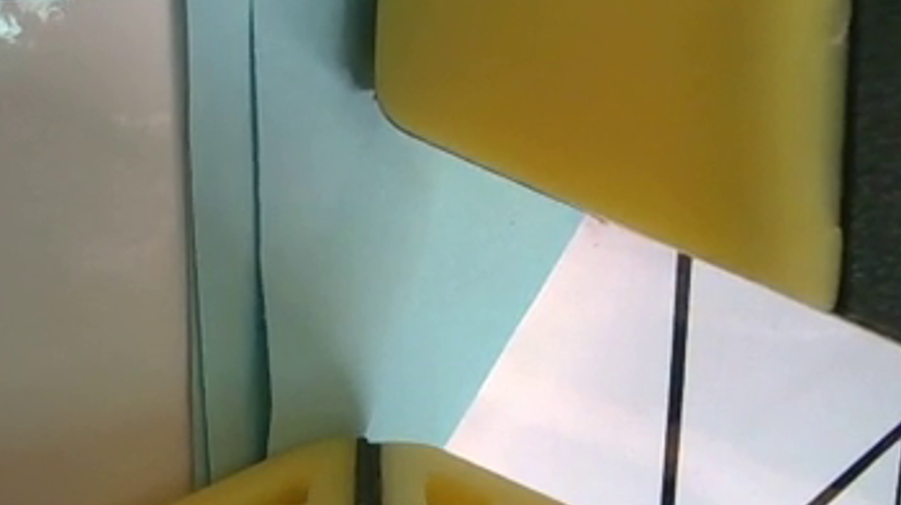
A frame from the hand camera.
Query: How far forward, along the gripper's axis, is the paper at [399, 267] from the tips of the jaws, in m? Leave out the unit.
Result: 0.013
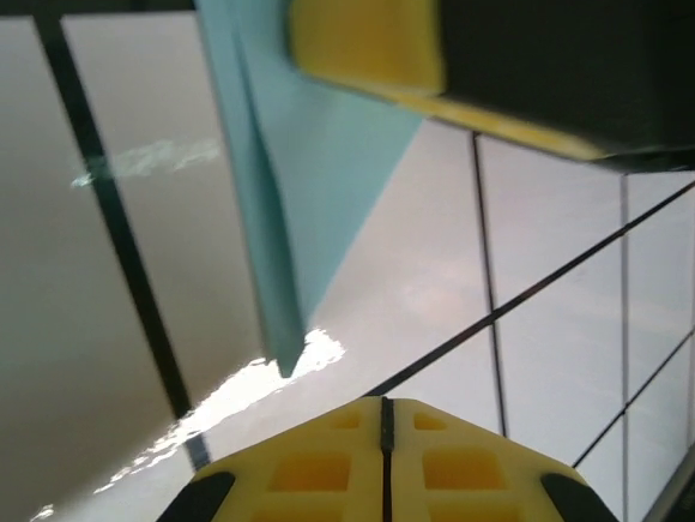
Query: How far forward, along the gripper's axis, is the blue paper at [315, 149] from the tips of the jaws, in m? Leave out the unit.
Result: 0.039
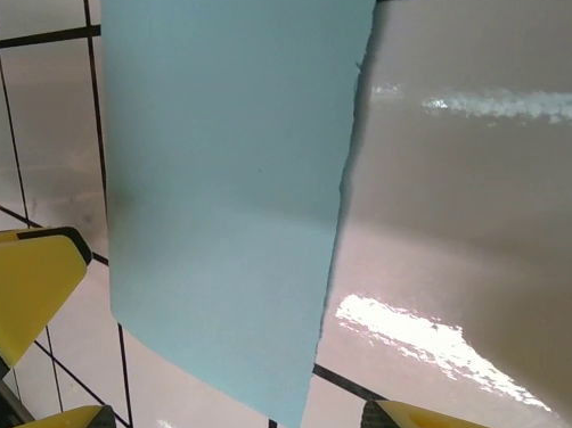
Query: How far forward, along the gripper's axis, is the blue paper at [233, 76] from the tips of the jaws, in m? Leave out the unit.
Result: 0.072
